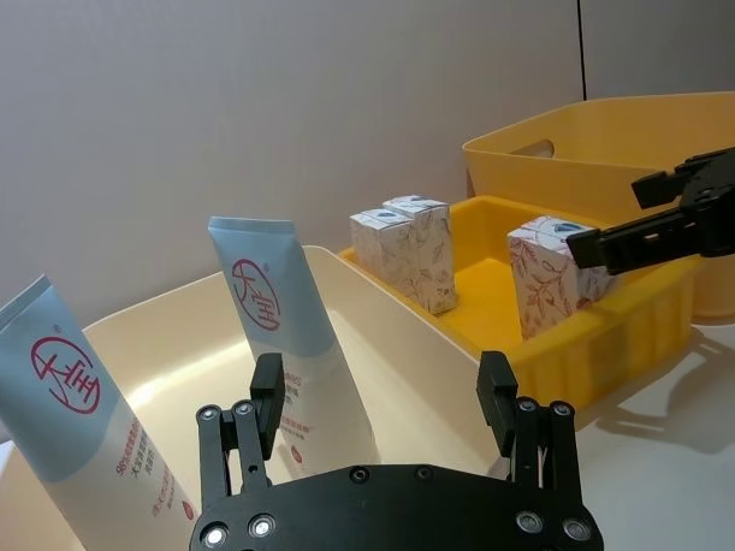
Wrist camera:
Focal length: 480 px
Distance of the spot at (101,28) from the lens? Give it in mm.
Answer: Around 372 millimeters
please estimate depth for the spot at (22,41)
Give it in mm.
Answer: Around 355 millimeters
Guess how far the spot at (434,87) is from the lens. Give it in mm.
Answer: Around 496 millimeters
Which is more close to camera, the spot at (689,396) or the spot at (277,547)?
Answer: The spot at (277,547)
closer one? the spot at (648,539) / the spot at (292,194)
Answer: The spot at (648,539)
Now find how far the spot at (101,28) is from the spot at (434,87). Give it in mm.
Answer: Around 307 millimeters
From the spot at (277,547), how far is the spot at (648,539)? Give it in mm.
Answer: Around 198 millimeters
